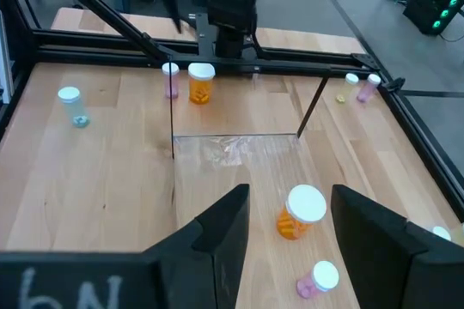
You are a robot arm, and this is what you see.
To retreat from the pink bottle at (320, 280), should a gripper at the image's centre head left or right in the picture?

Left

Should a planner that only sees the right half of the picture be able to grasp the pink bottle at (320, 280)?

Yes

